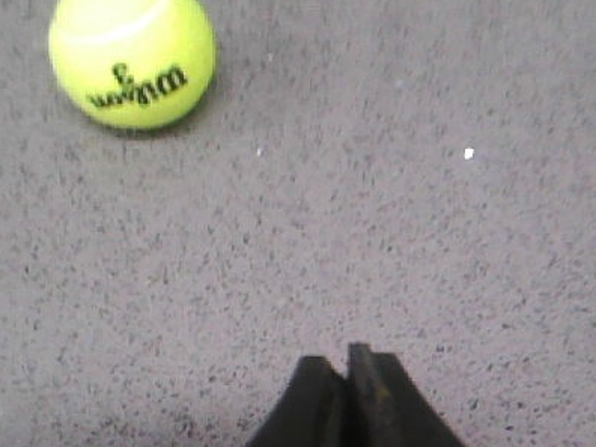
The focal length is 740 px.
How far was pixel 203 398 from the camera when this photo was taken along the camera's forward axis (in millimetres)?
285

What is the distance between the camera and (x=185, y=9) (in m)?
0.312

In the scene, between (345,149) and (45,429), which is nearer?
(45,429)

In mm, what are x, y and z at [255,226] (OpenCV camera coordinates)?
(-19, 1, 326)

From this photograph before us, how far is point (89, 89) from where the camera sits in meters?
0.309

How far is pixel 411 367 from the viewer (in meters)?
0.297

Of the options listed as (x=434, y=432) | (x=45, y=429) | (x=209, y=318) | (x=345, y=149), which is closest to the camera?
(x=434, y=432)

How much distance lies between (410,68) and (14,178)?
198 mm

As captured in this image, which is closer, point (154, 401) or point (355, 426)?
point (355, 426)

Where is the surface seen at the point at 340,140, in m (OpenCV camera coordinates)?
(0.021, -0.040, 0.355)

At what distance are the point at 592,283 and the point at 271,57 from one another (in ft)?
0.626

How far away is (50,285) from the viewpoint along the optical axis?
305mm

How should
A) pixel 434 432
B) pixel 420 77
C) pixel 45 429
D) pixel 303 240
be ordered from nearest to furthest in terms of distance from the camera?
pixel 434 432 → pixel 45 429 → pixel 303 240 → pixel 420 77

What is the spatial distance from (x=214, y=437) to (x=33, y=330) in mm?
83

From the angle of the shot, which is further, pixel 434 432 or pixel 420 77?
pixel 420 77

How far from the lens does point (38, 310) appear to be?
29.9 centimetres

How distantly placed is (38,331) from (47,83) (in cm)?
12.6

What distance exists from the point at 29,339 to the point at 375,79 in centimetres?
20.4

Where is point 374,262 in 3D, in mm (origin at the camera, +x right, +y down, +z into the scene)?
(33, 17, 321)

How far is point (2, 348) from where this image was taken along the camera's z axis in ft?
0.950

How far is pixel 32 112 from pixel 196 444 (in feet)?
0.568

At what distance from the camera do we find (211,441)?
0.276 meters

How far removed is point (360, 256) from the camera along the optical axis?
1.057 feet
